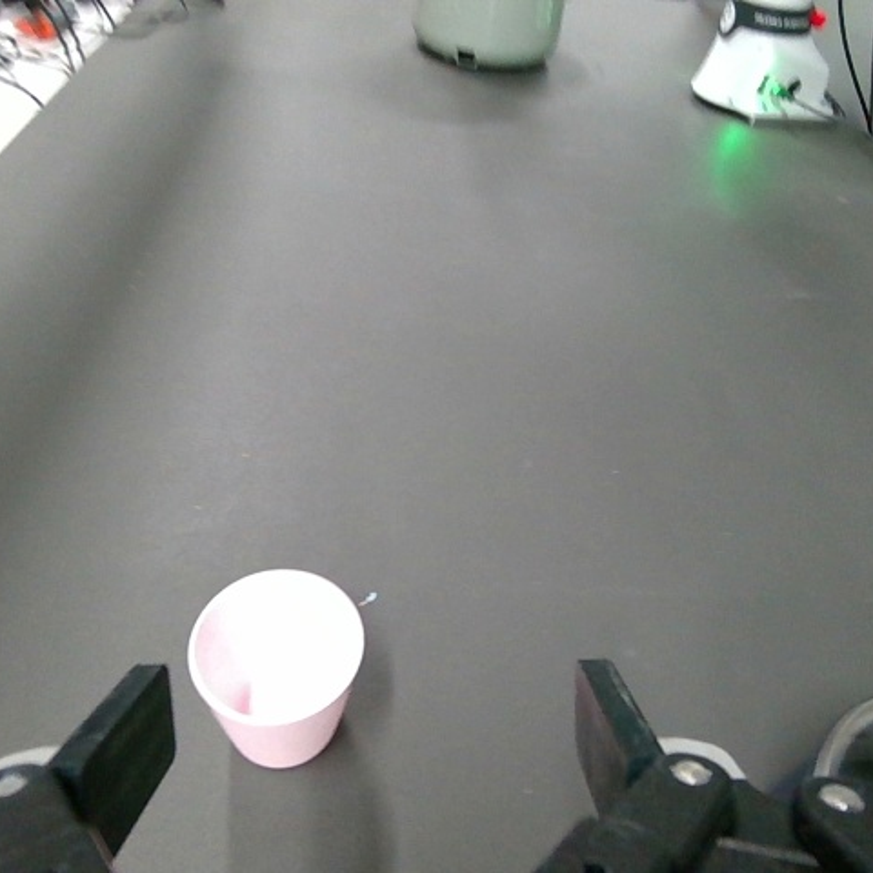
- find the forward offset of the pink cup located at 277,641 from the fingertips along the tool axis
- 19.6 cm
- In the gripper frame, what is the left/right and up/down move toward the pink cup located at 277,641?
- left by 6.5 cm; down by 5.7 cm
